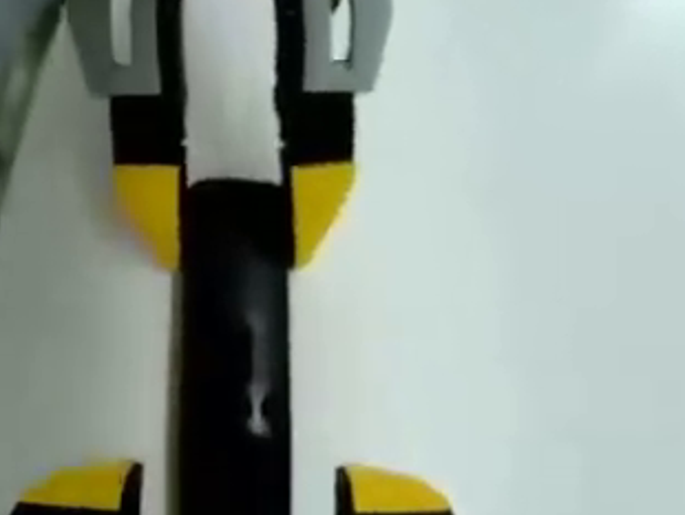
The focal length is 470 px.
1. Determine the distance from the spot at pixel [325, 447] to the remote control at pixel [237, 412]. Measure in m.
0.04 m
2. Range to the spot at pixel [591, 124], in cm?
26 cm
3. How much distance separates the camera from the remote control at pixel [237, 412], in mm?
145 mm
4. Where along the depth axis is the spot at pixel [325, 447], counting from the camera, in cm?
16 cm
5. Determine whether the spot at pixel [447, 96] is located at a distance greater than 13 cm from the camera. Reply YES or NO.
YES
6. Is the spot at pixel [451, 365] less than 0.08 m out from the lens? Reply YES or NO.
NO
